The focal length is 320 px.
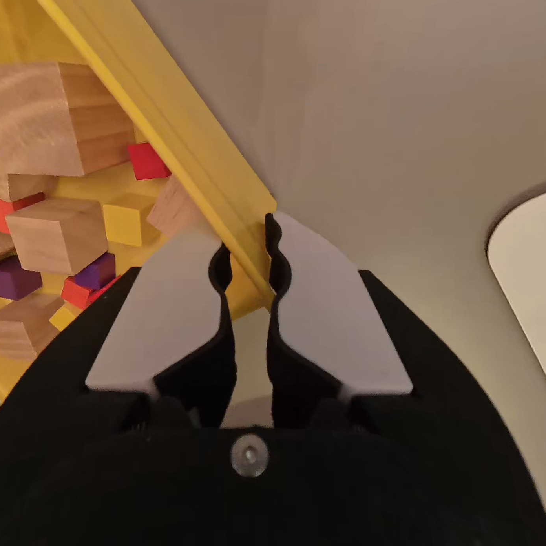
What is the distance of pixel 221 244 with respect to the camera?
4.04 inches

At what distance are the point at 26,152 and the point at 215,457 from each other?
171 mm

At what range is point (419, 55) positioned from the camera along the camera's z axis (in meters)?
0.146

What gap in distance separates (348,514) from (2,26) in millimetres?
262

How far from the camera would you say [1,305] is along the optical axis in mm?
251

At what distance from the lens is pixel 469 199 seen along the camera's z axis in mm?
176

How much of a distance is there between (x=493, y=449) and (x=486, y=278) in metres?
0.164

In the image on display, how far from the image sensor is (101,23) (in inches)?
3.76

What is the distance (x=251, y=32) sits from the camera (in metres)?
0.149

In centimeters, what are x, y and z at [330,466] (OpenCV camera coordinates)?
(0.8, 2.9, 5.3)

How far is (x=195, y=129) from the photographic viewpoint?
124mm

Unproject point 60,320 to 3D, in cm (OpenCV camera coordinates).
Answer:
(-16.7, 3.5, 23.8)

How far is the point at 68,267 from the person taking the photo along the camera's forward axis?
0.190 metres

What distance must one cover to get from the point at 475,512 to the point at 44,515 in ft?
0.194

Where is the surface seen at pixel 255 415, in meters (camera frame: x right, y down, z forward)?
(-0.018, 0.123, 0.296)

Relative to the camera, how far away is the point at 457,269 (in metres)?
0.198
